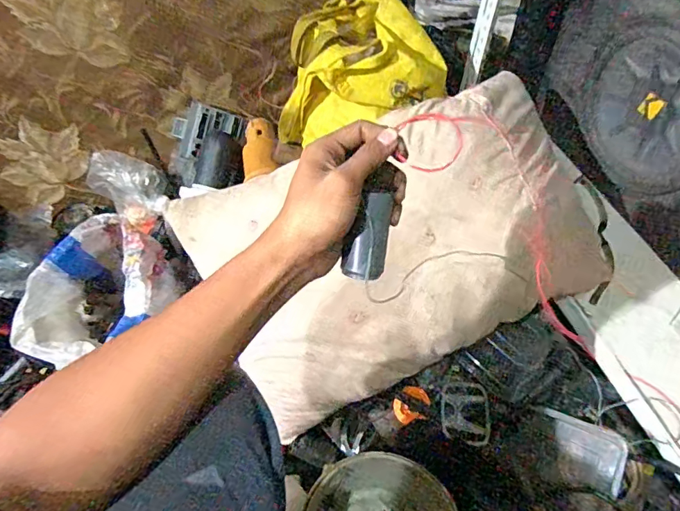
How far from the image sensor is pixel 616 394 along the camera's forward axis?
0.658 m

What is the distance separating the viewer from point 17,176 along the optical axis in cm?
82.1

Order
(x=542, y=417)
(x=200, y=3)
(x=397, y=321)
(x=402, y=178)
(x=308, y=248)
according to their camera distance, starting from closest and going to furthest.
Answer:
(x=308, y=248) → (x=402, y=178) → (x=397, y=321) → (x=542, y=417) → (x=200, y=3)

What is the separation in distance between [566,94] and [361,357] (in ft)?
1.928

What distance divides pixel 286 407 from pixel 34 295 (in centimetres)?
39.0

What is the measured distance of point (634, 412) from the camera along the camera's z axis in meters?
0.636

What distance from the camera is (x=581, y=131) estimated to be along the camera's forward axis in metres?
0.811

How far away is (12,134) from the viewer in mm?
790

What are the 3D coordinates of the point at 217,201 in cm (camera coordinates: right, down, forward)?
(-18.1, -7.9, 68.0)

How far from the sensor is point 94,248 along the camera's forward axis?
73.7 cm

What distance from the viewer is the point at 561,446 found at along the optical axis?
65.1 centimetres

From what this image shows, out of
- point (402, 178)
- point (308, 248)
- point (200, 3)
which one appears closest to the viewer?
point (308, 248)

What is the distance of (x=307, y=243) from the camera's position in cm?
33.7

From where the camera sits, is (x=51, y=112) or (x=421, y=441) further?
(x=51, y=112)

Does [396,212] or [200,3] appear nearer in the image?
[396,212]

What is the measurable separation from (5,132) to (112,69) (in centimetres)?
20.8

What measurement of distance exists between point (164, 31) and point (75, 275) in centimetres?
44.2

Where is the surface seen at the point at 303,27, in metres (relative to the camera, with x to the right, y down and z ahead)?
(-0.057, -0.354, 0.714)

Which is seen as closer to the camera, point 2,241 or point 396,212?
point 396,212

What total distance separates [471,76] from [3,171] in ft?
2.764

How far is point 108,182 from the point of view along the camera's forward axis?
0.836m

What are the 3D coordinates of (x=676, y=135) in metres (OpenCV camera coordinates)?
(0.496, -0.176, 0.677)

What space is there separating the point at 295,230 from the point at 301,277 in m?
0.039
